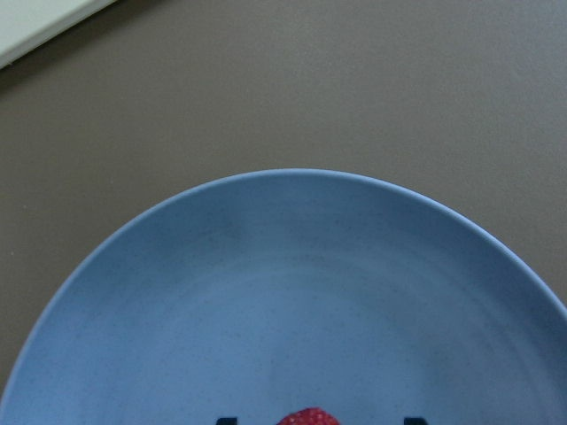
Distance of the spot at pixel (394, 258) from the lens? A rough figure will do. roughly 17 centimeters
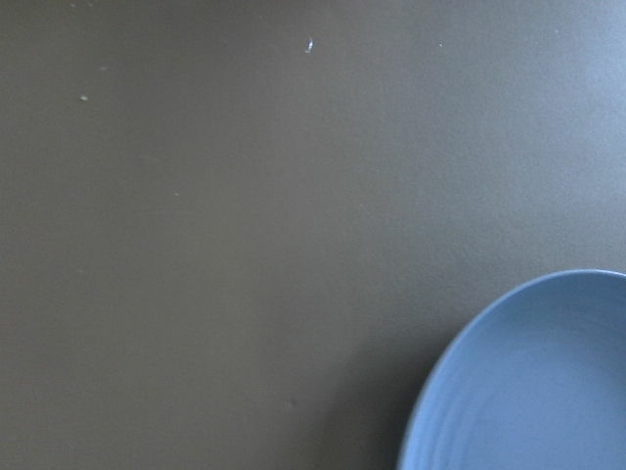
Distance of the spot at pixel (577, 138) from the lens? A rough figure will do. roughly 29 centimeters
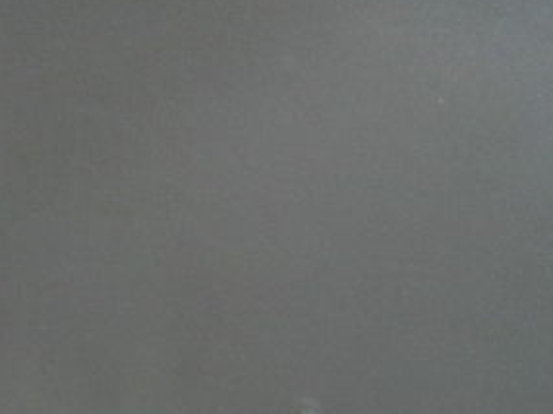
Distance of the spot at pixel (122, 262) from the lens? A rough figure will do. roughly 25 centimeters
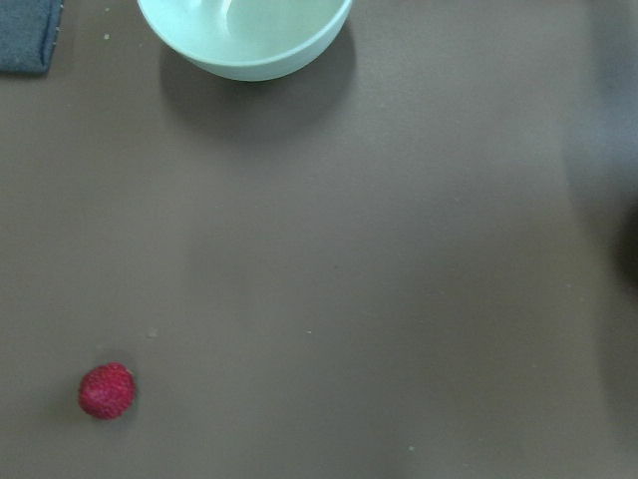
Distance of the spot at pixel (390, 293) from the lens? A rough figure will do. roughly 29 centimeters
